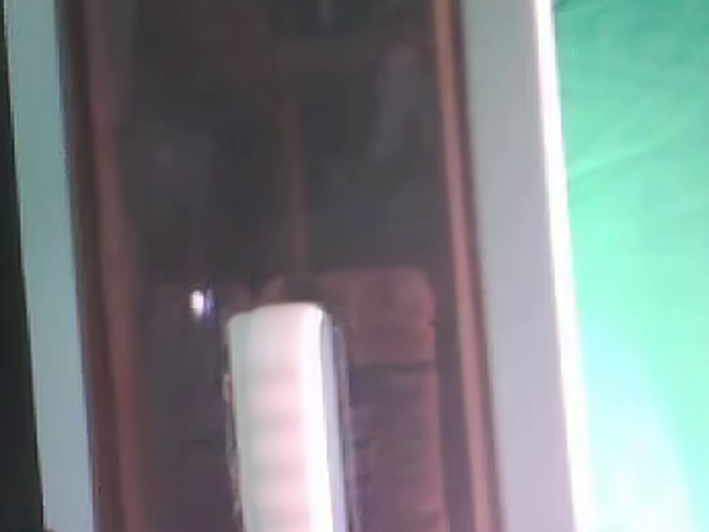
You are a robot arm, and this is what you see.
Between the point at (311, 522) and the drawer at pixel (153, 257), what's the distance? Report lengths in meters. Reply in plain English. Answer: Approximately 0.062 m.
Work out how far the drawer at pixel (153, 257) is from the camera's viewpoint. Report lengths in meters. Reply in plain English. Answer: Somewhere near 0.204 m.
How far into the scene is the point at (276, 241), counting from the camera? Report lengths in meters. Reply in plain English. Answer: Somewhere near 0.200 m.
What's the camera's distance to the point at (247, 235)? Report lengths in meters. Reply in plain English. Answer: I'd estimate 0.201 m.
Which one is farther, camera-wise: the point at (654, 58) or the point at (455, 89)? Reply in plain English. Answer: The point at (654, 58), I'd say.
